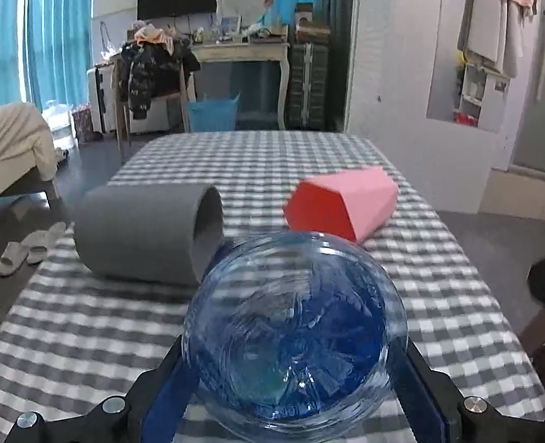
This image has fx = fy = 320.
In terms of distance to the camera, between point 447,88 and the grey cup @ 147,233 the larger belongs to point 447,88.
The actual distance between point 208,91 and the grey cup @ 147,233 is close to 2714 mm.
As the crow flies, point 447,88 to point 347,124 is 865 mm.
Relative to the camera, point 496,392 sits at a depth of 138 mm.
